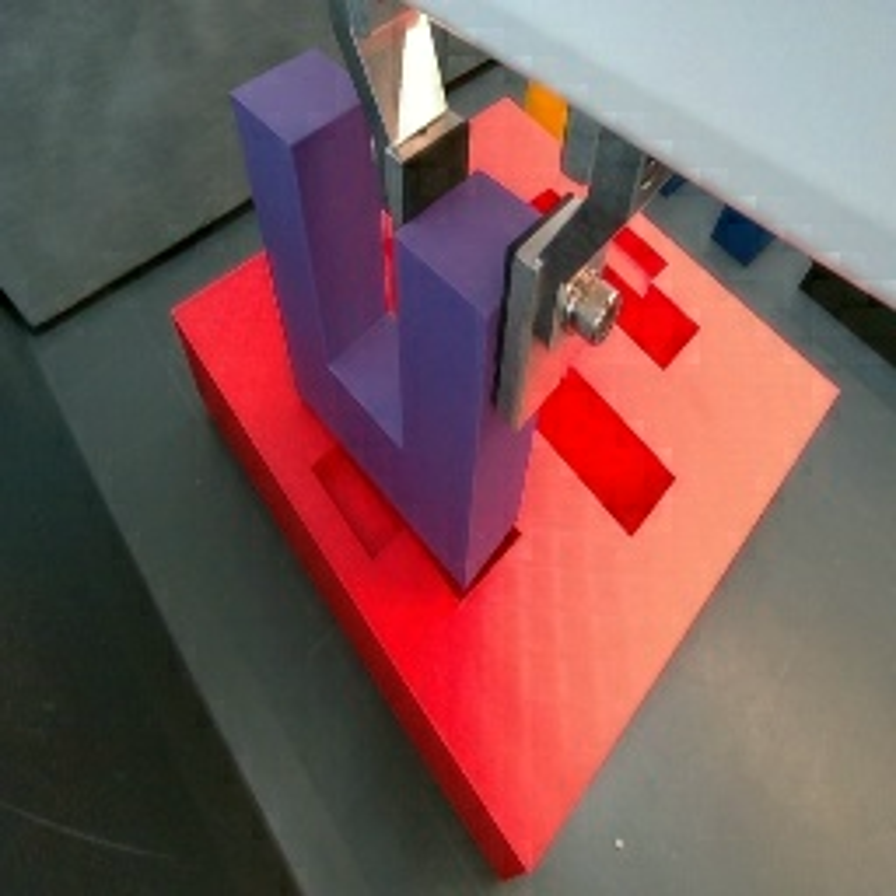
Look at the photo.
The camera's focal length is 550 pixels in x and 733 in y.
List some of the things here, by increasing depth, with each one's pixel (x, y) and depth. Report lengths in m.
red board with slots: [666, 442]; 0.244 m
blue block: [740, 236]; 0.375 m
yellow block: [547, 106]; 0.406 m

